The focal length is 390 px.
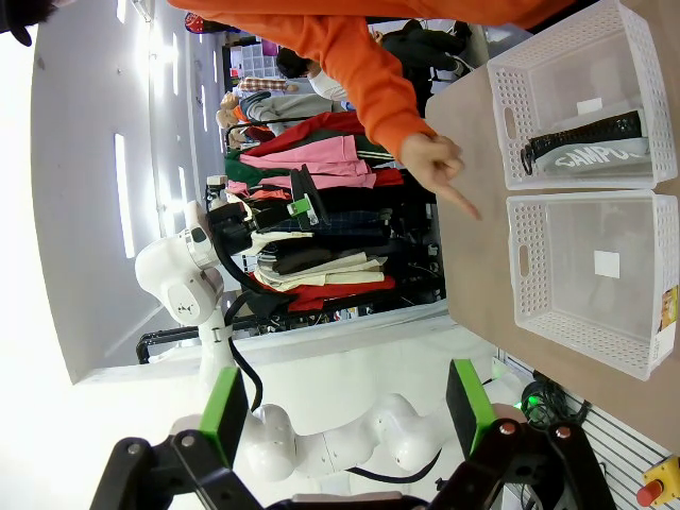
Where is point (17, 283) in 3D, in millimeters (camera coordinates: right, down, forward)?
(-1773, 111, 1547)

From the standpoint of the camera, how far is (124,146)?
9.810 ft

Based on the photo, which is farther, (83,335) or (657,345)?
(83,335)

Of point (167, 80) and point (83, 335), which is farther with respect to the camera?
point (167, 80)

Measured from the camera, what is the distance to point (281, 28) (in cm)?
56.4

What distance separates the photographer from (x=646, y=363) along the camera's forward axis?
347 mm

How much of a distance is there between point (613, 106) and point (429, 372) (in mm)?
1863

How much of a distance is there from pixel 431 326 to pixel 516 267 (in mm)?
1599

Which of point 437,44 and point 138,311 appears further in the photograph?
point 138,311

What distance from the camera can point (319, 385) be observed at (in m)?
1.975

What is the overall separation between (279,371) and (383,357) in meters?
0.550

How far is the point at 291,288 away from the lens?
200.8 cm

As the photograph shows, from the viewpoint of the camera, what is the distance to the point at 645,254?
1.254 ft

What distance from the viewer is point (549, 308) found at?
59.3 cm

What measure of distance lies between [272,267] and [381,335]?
2.360 ft

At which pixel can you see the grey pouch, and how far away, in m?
(595, 158), 0.387 m

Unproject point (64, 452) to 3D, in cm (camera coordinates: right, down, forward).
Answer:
(-169.2, 114.3, 167.9)

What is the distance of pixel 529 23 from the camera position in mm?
528
